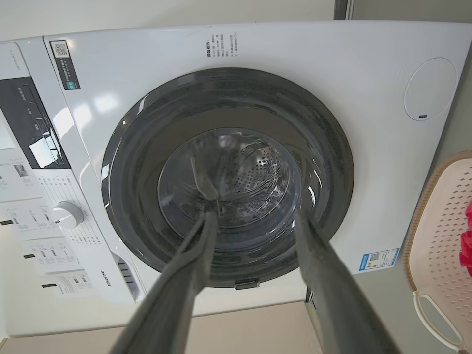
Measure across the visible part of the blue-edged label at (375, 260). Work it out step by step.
Actual size ~ 10.0 cm
Opposite edges: (361, 263), (396, 256)
Size in the image = sqrt((396 - 361)**2 + (263 - 256)**2) = 36 px
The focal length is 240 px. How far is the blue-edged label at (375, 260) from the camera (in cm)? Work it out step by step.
Distance from the camera = focal length * actual size / size in the image = 240 * 10.0 / 36 = 66.7 cm
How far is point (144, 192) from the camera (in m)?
0.452
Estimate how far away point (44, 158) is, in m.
0.423
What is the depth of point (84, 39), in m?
0.337
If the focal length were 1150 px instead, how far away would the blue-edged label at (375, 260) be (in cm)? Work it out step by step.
Distance from the camera = focal length * actual size / size in the image = 1150 * 10.0 / 36 = 319.4 cm
